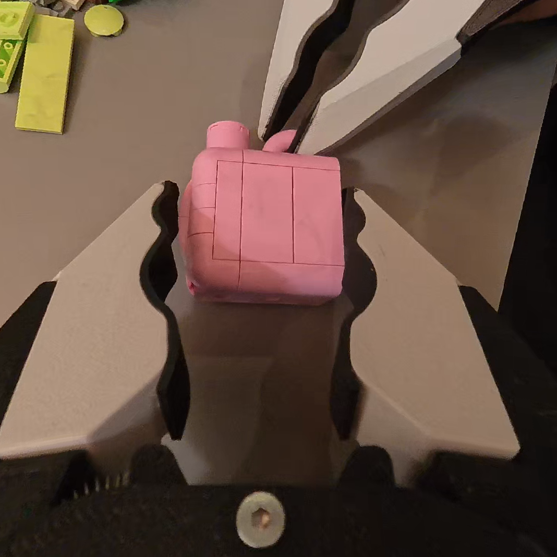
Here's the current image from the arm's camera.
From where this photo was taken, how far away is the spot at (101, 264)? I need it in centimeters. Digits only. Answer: 9.6
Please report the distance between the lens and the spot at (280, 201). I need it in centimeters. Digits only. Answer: 12.9
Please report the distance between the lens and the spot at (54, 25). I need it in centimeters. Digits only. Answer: 15.4
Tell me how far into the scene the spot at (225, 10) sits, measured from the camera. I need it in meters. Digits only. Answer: 0.181
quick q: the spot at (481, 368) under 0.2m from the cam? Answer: Yes.
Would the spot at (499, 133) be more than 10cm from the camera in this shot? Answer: Yes.
